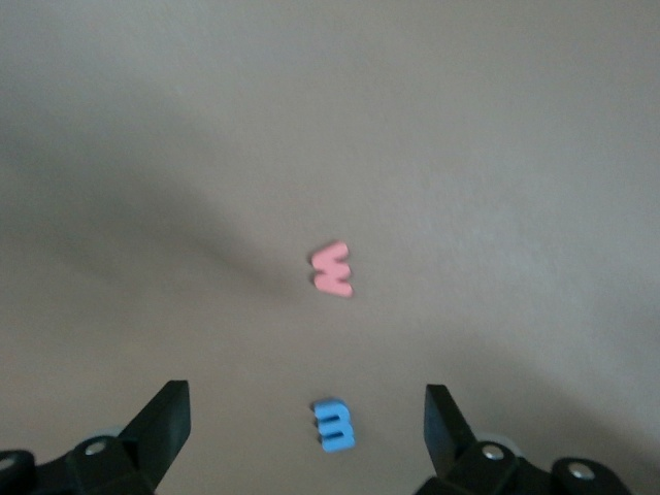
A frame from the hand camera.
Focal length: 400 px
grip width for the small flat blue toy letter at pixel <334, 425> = 0.025 meters
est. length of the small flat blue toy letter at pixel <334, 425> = 0.039 meters
